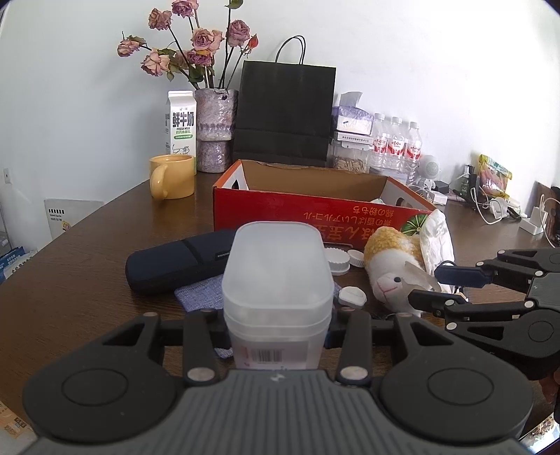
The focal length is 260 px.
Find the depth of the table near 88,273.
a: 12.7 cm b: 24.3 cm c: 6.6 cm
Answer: b
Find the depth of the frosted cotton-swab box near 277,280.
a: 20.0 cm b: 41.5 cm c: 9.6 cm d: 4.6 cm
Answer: c
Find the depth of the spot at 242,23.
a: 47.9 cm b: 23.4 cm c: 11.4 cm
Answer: a
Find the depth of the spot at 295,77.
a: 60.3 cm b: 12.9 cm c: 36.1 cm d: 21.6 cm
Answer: a
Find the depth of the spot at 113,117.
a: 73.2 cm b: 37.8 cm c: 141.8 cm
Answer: a
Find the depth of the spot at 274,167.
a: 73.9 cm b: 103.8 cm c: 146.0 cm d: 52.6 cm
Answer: d
